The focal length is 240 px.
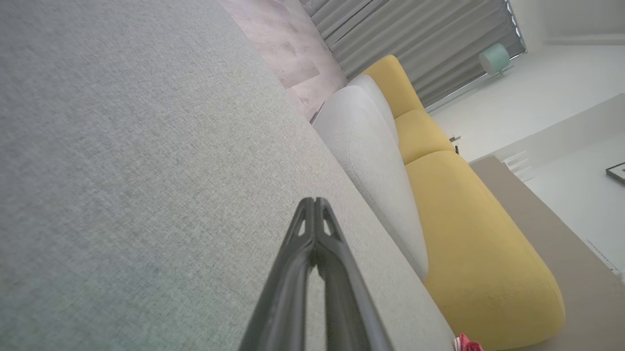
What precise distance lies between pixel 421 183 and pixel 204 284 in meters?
1.41

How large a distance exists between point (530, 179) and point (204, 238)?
218.2cm

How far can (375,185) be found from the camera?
666mm

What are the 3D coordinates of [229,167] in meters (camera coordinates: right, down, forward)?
(-0.065, -0.014, 0.187)

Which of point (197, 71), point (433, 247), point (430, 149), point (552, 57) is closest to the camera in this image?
point (197, 71)

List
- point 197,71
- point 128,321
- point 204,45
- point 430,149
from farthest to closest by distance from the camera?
1. point 430,149
2. point 204,45
3. point 197,71
4. point 128,321

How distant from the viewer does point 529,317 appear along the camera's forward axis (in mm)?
682

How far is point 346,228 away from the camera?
0.30 metres

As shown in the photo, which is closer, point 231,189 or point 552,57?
point 231,189

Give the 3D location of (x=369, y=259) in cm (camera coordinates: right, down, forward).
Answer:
(7.6, 9.7, 31.5)

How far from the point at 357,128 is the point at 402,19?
2974 mm

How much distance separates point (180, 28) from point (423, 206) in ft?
3.95

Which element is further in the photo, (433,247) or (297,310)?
(433,247)

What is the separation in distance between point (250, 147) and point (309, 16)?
362.0 centimetres

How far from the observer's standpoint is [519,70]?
2513 mm

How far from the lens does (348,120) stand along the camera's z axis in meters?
0.88

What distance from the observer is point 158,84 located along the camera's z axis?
0.553ft

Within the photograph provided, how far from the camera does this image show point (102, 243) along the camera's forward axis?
105mm

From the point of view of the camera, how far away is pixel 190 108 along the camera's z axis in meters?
0.18

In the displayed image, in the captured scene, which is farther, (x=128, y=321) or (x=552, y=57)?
(x=552, y=57)

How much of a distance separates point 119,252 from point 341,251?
10.5 centimetres

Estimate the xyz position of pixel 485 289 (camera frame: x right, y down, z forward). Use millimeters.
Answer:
(533, 322, 714)

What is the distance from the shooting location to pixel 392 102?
261.7cm
